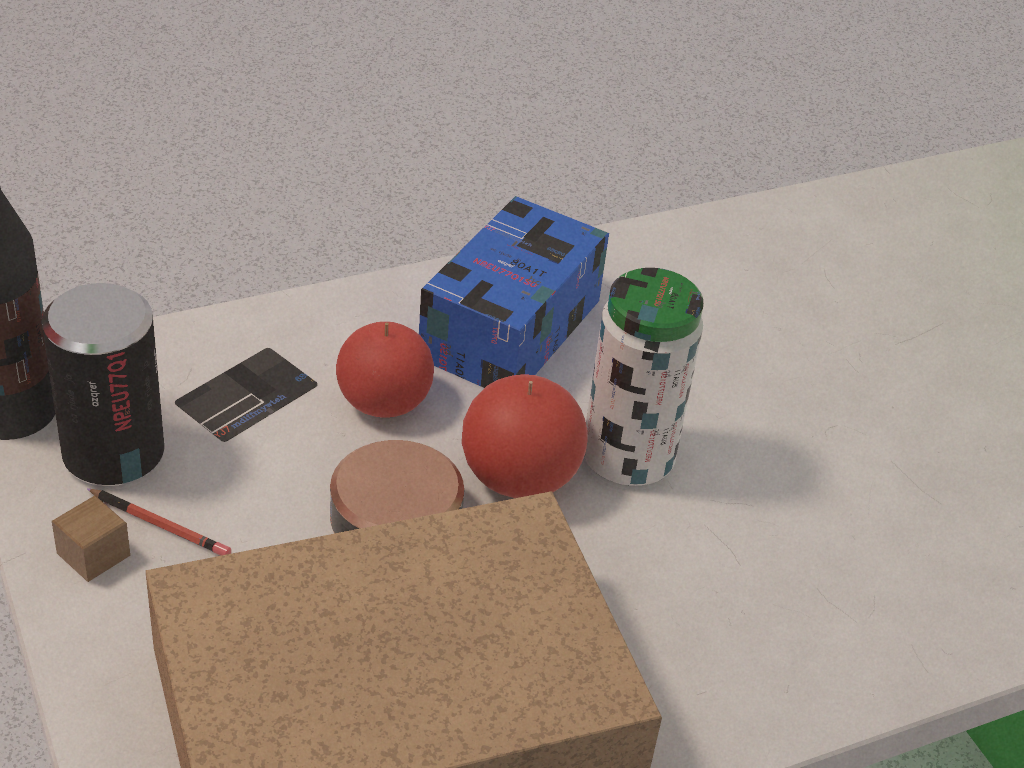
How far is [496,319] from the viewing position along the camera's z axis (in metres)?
1.110

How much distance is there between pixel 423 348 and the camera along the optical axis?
3.619 feet

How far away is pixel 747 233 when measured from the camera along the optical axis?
1317 mm

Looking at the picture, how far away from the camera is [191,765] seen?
82.4 centimetres

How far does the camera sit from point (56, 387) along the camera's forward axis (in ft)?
3.310

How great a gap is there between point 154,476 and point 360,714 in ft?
0.938

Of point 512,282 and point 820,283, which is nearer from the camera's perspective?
point 512,282

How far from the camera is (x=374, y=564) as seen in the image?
36.68 inches

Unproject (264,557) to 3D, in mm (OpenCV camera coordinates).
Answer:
(-141, 99, 929)

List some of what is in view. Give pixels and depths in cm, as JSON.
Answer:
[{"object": "block", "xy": [91, 538], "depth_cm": 98.1}, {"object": "pencil", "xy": [162, 522], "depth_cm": 102.9}]

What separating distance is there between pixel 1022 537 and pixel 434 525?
16.07 inches

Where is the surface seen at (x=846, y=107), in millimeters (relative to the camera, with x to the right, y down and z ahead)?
(572, -473, 2792)

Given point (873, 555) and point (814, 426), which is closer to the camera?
point (873, 555)

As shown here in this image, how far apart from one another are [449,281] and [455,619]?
30.6cm

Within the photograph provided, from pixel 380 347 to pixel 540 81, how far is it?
1.763 metres

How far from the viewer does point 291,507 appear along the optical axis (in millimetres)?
1056

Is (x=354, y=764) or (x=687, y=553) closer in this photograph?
(x=354, y=764)

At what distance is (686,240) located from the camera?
1304mm
